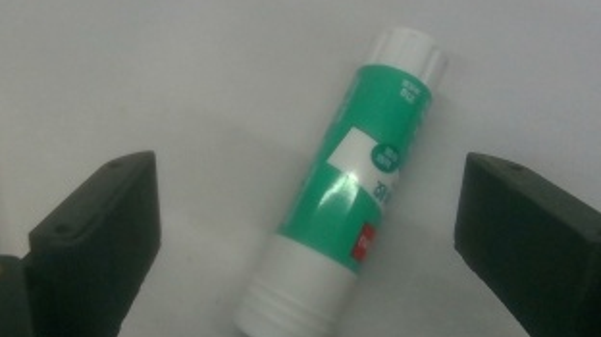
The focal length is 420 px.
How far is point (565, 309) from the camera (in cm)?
6.8
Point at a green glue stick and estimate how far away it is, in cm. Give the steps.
Position in the image: (299, 289)
Endpoints: (308, 174), (383, 209)
Apparent size = sqrt((383 - 308)^2 + (209 - 174)^2) = 83 px
True size: about 2.2 cm
Distance = focal length * true size / apparent size = 420 * 2.2 / 83 = 11.1 cm
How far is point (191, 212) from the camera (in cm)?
13.8
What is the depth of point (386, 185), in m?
0.113
